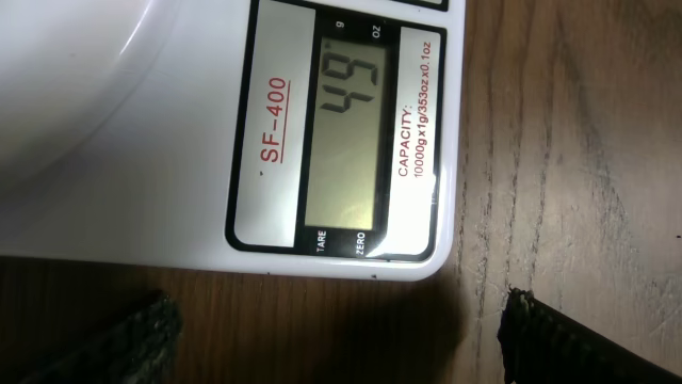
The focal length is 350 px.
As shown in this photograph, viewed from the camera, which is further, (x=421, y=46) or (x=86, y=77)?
(x=421, y=46)

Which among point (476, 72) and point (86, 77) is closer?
point (86, 77)

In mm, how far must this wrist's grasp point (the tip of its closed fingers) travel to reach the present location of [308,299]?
17

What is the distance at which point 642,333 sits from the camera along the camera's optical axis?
11.6 centimetres

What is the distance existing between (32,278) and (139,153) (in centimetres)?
5.9

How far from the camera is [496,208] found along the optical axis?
4.56 inches

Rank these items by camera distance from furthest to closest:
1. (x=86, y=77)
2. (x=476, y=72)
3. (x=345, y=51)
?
(x=476, y=72) > (x=345, y=51) > (x=86, y=77)

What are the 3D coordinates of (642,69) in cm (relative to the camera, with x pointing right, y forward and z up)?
(10.8, 12.4, 4.4)

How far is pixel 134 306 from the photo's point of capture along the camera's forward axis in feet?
0.267

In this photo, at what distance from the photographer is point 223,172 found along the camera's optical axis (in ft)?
0.290

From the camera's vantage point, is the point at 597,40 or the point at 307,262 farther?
the point at 597,40

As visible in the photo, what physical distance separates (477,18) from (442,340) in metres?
0.110

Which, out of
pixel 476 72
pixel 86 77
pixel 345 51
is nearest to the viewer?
pixel 86 77

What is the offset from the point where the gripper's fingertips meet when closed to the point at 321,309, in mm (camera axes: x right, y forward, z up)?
(-6, 14, -3)

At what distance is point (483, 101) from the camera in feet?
0.389

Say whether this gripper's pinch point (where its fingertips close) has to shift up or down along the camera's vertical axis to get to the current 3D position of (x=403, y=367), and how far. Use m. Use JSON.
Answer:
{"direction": "down", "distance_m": 0.022}

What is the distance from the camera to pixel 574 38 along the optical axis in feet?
0.404

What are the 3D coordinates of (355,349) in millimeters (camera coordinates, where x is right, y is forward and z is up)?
(4, 108, -49)

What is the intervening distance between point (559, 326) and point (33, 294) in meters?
0.143

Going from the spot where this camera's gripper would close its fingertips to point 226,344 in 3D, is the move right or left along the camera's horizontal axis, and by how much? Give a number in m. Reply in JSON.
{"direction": "left", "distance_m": 0.035}

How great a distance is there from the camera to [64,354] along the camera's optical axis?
6.1cm

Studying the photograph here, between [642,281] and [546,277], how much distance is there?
35 millimetres

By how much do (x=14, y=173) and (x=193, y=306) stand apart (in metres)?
0.056

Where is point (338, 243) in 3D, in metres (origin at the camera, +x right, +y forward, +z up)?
(-0.001, 0.092, -0.014)

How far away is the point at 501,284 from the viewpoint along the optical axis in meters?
0.114

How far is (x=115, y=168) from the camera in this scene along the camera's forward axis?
3.32 inches
